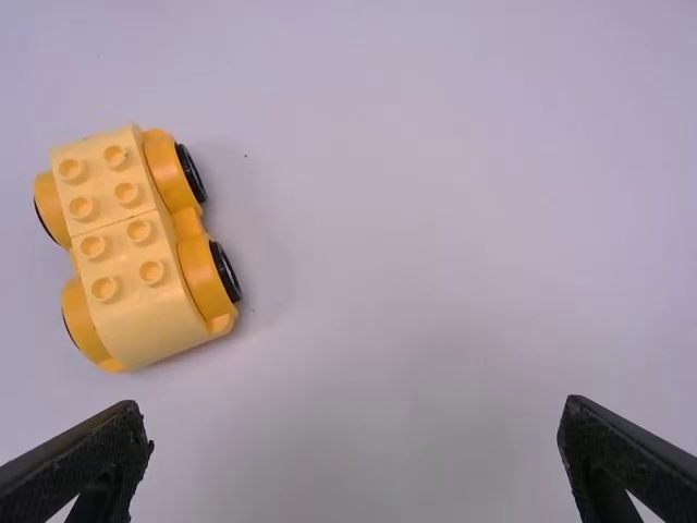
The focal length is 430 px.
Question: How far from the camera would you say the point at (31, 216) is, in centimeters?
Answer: It's 18.8 centimeters away.

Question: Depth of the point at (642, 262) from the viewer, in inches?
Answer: Roughly 8.0 inches.

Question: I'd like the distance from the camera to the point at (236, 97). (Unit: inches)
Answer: Estimated at 8.3 inches.

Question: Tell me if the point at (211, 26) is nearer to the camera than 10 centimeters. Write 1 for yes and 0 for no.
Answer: 0

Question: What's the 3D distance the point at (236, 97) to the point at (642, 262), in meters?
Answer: Close to 0.213 meters.

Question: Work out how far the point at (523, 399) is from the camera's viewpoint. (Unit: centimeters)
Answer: Its depth is about 18.1 centimeters.

